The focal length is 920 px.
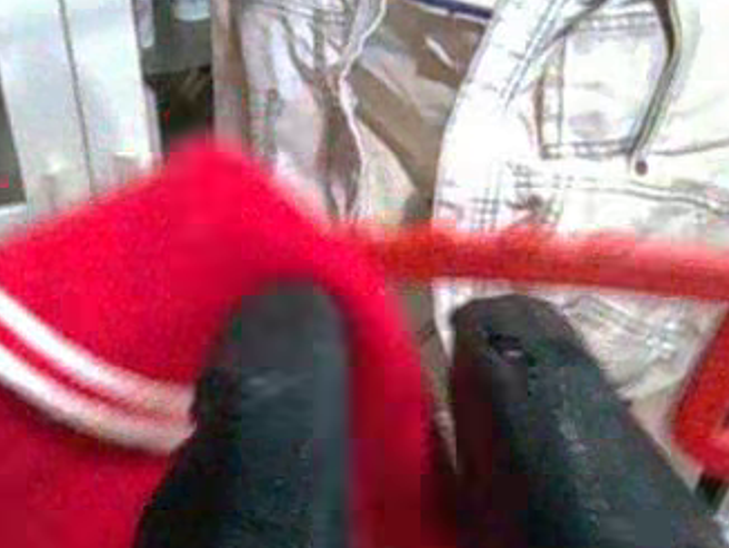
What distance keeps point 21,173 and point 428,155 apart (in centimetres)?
45.9

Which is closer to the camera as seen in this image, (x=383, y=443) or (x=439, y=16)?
(x=383, y=443)

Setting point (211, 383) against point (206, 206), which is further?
point (206, 206)

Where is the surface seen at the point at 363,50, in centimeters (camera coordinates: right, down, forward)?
(0.0, -14.2, 57.8)

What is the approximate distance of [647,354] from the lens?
59.6cm

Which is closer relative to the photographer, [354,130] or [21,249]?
[21,249]

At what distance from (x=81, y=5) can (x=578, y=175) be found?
1.605 ft

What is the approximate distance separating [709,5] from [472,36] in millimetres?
132

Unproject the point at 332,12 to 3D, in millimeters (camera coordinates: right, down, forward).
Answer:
(-20, -162, 562)

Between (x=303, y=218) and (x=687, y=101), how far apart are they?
1.482ft

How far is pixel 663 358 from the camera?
1.981 feet

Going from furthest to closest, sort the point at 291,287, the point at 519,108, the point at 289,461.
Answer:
the point at 519,108, the point at 291,287, the point at 289,461

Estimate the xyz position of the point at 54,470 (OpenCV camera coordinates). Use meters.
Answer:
(-0.038, 0.025, 0.113)

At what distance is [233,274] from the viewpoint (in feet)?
0.353

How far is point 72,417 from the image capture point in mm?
109

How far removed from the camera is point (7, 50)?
2.531 feet

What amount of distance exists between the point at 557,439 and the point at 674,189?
1.586 feet

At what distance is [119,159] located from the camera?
861 mm

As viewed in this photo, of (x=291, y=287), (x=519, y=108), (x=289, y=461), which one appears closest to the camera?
(x=289, y=461)

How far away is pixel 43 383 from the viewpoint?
0.360ft

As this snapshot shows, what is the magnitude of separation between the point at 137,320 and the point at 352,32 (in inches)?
18.33

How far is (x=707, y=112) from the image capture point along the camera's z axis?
512mm

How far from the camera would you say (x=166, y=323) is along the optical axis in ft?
0.360
